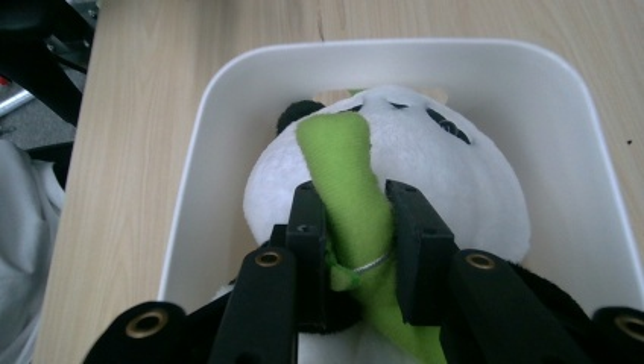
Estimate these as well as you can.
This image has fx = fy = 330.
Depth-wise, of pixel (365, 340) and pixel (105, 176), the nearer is pixel (365, 340).
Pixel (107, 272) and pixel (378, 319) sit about 290 mm from each other.
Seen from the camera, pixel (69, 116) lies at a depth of 562 mm.
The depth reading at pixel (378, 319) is 95 mm.
